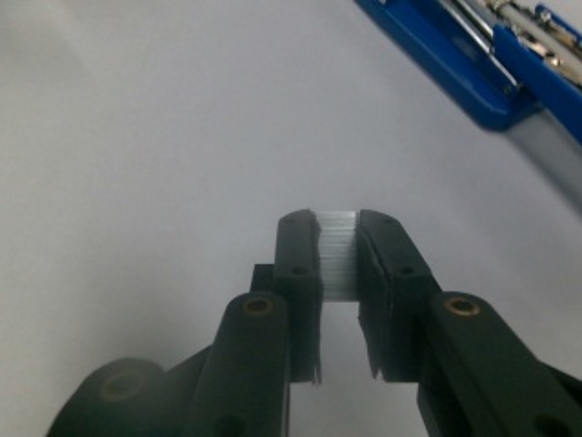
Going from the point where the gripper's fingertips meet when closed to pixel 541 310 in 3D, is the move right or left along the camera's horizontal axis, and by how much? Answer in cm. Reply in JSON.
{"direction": "right", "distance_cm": 8.2}

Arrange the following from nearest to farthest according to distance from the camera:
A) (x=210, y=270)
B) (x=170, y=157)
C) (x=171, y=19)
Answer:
(x=210, y=270) → (x=170, y=157) → (x=171, y=19)

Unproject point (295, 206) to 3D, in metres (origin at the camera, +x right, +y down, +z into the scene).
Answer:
(0.002, -0.005, 0.168)

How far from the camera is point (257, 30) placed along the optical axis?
0.21 metres

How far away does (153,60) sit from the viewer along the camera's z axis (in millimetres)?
206

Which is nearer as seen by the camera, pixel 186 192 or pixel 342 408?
pixel 342 408

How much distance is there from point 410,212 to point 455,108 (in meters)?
0.06

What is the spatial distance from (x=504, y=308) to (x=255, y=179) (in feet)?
0.37

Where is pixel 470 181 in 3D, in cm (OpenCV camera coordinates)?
(7.7, -1.6, 16.8)

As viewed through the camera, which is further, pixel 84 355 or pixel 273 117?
pixel 273 117

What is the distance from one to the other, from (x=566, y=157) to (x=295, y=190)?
0.12 meters

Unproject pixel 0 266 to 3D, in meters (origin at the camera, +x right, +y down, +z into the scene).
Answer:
(-0.119, 0.020, 0.163)

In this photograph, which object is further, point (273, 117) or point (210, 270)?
point (273, 117)

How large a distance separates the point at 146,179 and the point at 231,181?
0.04 metres

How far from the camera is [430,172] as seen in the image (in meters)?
0.17

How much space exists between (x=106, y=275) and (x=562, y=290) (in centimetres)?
17.8

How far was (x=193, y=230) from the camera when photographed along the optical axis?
0.17m

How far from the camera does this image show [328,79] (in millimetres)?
194

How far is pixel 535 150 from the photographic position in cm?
17.1

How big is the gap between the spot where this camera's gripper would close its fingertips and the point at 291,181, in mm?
66

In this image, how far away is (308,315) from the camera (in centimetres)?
7.4

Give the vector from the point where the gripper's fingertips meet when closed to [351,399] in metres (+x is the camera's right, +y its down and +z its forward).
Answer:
(0.010, 0.057, 0.026)

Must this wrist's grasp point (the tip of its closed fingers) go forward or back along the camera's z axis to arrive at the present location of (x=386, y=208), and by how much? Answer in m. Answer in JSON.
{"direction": "forward", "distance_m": 0.053}

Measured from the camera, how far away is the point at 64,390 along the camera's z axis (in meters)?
0.14

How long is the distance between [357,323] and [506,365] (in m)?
0.10

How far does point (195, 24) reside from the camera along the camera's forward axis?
0.21 meters

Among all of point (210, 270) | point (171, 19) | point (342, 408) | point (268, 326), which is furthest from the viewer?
point (171, 19)
